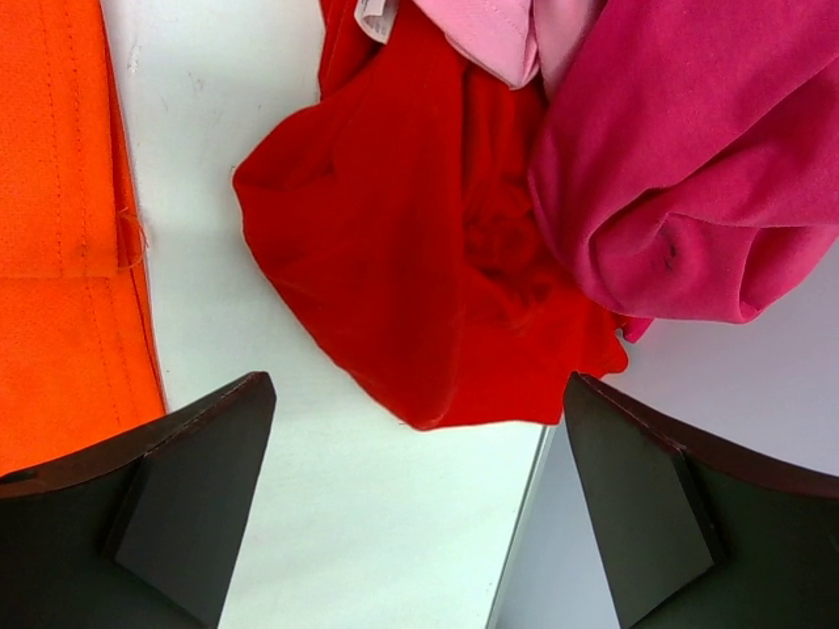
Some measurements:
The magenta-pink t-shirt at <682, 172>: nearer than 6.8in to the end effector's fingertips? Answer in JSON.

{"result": true}

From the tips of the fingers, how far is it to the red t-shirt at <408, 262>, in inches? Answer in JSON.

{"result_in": 2.6}

